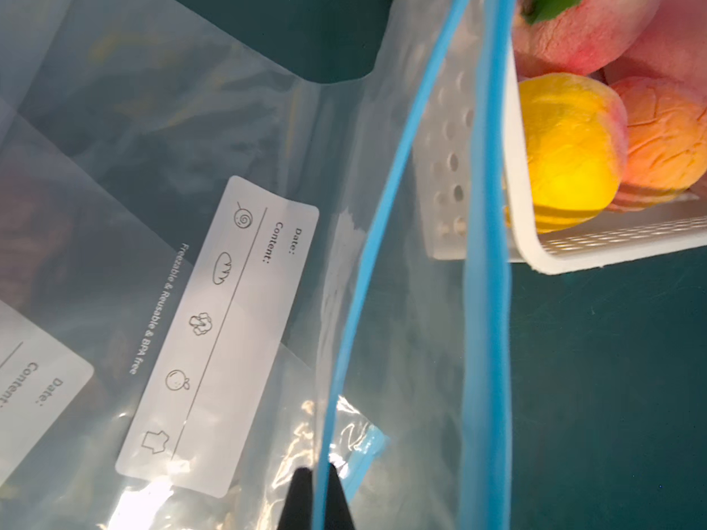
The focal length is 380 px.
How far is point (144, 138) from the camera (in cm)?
17.6
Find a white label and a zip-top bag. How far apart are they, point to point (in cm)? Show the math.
White label: pixel (217, 327), depth ≈ 18.3 cm
Zip-top bag: pixel (189, 133), depth ≈ 18.2 cm
Offset across the image ≈ 8.8 cm
Depth offset = 18.3 - 18.2 = 0.1 cm
Total distance = √(offset across the image² + depth offset²) = √(8.8² + 0.1²) = 8.8 cm
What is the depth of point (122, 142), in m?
0.173
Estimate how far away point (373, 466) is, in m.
0.206
